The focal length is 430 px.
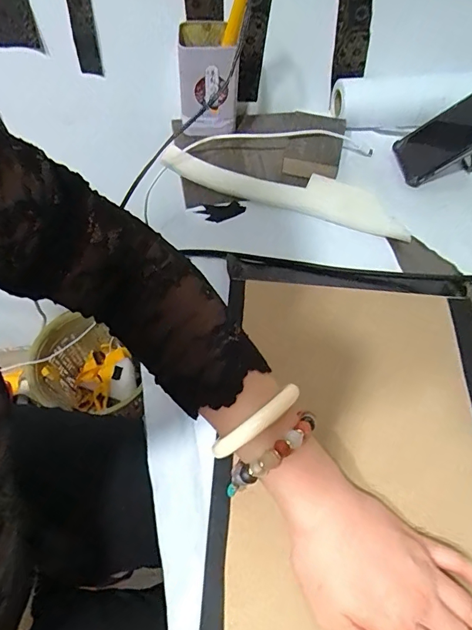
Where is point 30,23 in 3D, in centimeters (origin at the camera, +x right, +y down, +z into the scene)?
(-23.7, -33.5, 50.0)

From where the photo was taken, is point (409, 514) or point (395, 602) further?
point (409, 514)

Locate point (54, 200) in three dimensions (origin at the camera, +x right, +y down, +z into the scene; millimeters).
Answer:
(-114, -72, 272)

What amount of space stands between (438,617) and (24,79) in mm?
683

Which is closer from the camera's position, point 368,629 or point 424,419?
point 368,629

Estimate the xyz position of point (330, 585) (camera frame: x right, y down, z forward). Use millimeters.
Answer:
(61, 174, 280)

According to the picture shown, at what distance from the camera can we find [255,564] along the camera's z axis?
31.9cm

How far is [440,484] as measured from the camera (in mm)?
352

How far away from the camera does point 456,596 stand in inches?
11.52

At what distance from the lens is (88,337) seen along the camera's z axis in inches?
41.65

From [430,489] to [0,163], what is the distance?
0.39 metres

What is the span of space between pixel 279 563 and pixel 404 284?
0.30 metres

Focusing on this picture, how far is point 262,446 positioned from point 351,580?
3.91 inches

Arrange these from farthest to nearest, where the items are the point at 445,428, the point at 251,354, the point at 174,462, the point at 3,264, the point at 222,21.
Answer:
1. the point at 222,21
2. the point at 174,462
3. the point at 445,428
4. the point at 251,354
5. the point at 3,264

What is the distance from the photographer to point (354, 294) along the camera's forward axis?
442 millimetres

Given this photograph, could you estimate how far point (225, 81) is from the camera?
52.1cm

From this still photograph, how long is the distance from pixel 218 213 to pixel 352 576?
1.298ft

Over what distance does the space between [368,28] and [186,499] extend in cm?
60.4

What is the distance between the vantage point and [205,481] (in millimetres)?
395

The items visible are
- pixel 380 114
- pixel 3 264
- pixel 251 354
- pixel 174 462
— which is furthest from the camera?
pixel 380 114

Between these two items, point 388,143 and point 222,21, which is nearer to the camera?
point 222,21

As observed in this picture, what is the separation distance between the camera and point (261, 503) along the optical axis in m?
0.34

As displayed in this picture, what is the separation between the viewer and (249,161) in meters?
0.59
